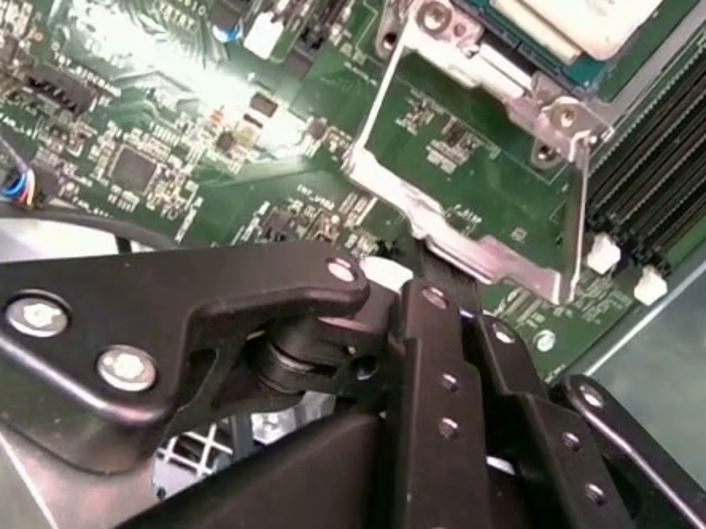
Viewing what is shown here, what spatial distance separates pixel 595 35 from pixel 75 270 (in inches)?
5.56

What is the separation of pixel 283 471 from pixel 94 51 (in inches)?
5.87

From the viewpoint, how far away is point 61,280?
3.10 inches

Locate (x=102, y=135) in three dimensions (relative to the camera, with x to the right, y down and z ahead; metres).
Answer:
(-0.074, -0.038, 0.191)

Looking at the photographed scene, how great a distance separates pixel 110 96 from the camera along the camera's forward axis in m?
0.18

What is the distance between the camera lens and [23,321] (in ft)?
0.23

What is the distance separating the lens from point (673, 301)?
203 mm

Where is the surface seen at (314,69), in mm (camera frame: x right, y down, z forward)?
(-11, -54, 179)

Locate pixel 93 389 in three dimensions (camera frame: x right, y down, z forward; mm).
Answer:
(-27, 13, 66)

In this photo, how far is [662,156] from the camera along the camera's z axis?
0.18 m

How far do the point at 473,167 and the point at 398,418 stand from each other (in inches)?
4.88

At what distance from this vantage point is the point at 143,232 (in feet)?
0.65

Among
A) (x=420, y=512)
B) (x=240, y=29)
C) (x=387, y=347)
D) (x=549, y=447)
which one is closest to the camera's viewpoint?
(x=420, y=512)

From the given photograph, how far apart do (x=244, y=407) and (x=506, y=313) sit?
0.13 m

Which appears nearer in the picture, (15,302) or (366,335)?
(15,302)

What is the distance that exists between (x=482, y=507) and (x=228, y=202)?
0.15m

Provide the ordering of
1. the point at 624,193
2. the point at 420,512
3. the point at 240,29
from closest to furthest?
the point at 420,512, the point at 240,29, the point at 624,193

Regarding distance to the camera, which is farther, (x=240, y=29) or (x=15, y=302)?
(x=240, y=29)

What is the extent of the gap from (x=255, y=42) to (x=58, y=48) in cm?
6.1

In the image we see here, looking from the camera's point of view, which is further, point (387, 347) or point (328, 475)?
point (387, 347)

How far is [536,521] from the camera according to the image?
8.2cm

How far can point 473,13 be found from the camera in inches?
6.55

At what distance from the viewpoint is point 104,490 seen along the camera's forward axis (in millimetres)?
69
